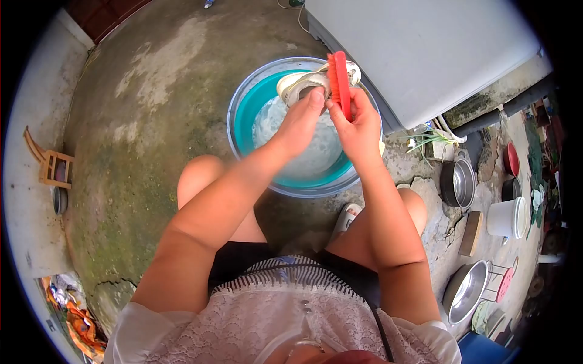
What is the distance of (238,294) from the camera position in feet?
0.697

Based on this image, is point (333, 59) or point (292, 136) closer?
point (333, 59)

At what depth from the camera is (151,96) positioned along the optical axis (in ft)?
2.764

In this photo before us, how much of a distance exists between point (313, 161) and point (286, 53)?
772 mm

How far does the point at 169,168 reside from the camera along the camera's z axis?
0.797m

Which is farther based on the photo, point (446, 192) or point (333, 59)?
point (446, 192)

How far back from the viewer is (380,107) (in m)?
0.727

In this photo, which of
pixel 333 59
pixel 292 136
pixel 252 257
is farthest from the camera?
pixel 252 257

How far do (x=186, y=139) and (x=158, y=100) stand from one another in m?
0.390

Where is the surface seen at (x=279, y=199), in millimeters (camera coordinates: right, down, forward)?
(-41, 84, 825)

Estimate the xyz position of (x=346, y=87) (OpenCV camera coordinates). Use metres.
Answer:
(0.087, -0.140, 0.247)

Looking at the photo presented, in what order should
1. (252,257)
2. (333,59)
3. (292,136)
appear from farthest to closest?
1. (252,257)
2. (292,136)
3. (333,59)

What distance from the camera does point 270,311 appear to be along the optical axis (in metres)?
0.195

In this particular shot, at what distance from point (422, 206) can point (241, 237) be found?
405mm

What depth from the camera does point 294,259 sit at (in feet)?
1.334

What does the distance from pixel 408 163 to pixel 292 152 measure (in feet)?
2.788

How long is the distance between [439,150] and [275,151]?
3.299 feet

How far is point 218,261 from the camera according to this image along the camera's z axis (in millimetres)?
711

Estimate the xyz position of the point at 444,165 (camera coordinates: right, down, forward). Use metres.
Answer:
(0.999, -0.091, 0.885)

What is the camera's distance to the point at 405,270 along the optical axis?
259 mm

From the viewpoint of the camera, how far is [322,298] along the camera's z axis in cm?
22.8

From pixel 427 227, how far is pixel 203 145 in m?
1.243
